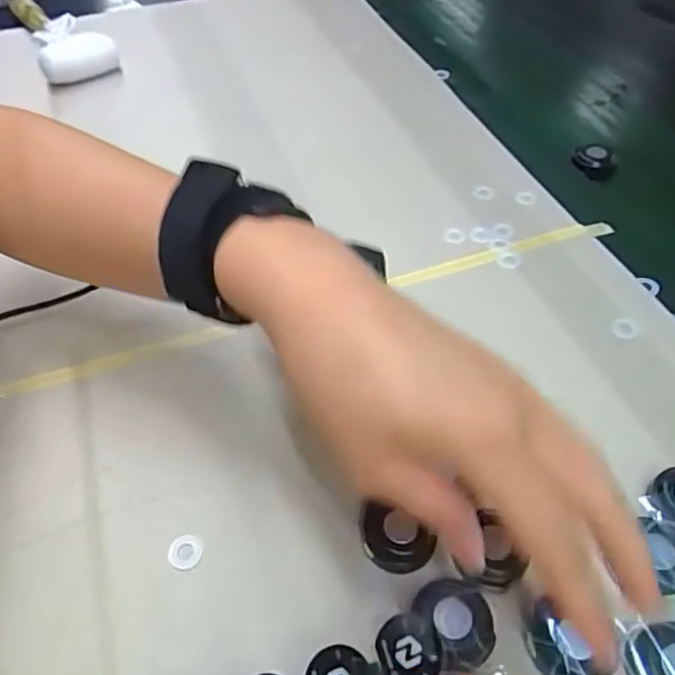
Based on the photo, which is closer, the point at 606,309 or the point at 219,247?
the point at 219,247

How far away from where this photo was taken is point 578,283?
330 mm

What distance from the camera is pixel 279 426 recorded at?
0.920 ft

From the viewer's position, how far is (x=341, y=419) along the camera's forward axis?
6.75 inches

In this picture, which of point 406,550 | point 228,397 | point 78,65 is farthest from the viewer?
point 78,65

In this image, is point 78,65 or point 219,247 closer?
point 219,247

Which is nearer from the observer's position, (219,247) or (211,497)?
(219,247)

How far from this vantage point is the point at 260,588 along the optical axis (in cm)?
23.3

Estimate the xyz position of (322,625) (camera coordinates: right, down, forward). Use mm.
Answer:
(-6, 110, 222)

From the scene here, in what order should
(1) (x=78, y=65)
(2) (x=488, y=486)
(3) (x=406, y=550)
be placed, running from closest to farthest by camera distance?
1. (2) (x=488, y=486)
2. (3) (x=406, y=550)
3. (1) (x=78, y=65)

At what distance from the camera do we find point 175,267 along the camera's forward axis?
20.3 centimetres

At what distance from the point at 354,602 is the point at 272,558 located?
38 mm

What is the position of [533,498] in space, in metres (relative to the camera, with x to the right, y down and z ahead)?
(0.053, 0.044, 0.159)

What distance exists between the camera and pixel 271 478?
10.38 inches

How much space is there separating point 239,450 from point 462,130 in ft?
0.96

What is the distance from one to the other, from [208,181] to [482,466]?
135 mm

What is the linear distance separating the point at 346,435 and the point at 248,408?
4.90 inches

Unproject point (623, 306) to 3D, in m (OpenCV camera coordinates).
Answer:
(0.156, -0.017, 0.317)

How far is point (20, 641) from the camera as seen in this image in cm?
21.1

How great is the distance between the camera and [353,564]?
0.774ft

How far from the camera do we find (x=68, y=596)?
0.737ft

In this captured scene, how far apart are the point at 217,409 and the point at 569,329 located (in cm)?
18.8

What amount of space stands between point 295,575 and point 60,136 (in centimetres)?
20.9
